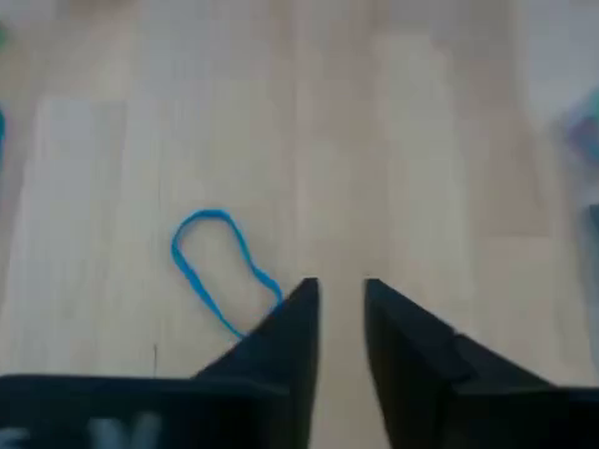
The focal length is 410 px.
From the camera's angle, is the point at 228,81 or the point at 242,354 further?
the point at 228,81

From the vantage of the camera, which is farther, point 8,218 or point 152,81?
point 152,81

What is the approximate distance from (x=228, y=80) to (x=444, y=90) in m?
0.128

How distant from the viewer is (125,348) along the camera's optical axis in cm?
18.4

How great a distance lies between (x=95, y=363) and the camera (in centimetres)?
18.1

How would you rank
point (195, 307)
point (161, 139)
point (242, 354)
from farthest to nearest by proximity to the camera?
1. point (161, 139)
2. point (195, 307)
3. point (242, 354)

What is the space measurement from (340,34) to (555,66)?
0.458ft

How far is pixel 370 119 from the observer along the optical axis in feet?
0.765

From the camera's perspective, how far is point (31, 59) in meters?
0.222

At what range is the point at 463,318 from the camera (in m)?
0.205

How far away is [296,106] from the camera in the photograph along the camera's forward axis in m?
0.230

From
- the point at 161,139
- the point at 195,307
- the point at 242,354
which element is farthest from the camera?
the point at 161,139

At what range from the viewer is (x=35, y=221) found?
0.197 metres

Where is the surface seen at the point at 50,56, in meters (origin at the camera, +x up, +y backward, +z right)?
(0.094, -0.224, -0.140)

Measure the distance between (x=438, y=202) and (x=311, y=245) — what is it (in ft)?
0.245

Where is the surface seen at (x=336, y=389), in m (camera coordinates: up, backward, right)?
(-0.078, -0.189, 0.017)

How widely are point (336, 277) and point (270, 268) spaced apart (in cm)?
3.4

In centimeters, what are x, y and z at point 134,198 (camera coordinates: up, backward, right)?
(1.3, -20.5, -8.5)

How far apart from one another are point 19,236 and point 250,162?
0.393 ft

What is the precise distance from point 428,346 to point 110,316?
16.4cm

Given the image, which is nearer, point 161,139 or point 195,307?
point 195,307

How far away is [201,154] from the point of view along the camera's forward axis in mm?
216

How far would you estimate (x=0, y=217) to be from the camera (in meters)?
0.196
